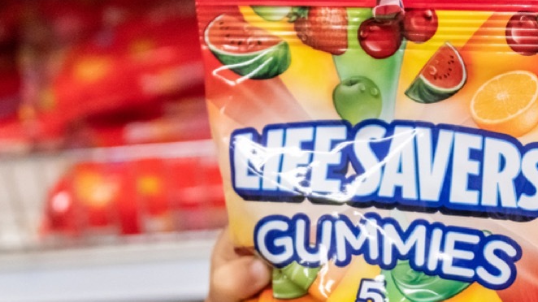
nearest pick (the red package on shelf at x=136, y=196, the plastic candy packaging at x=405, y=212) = plastic candy packaging
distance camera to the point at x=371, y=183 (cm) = 51.9
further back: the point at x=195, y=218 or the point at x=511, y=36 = point at x=195, y=218
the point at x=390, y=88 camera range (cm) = 51.7
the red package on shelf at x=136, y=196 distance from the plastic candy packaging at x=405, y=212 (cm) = 26.4
